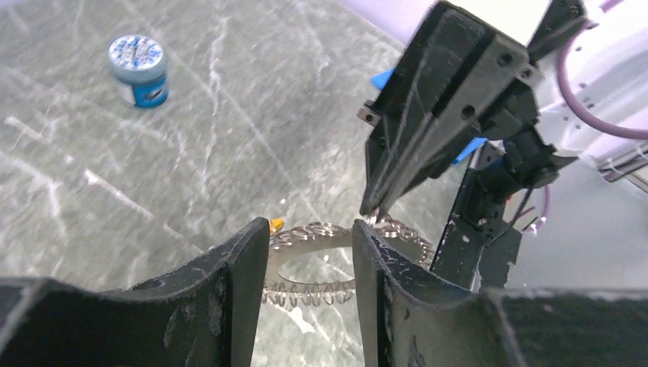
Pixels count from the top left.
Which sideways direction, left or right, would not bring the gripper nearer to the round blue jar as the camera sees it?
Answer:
right
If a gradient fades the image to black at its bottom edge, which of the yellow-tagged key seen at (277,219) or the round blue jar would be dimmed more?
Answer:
the yellow-tagged key
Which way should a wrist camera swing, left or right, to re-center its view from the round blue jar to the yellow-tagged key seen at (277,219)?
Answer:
right
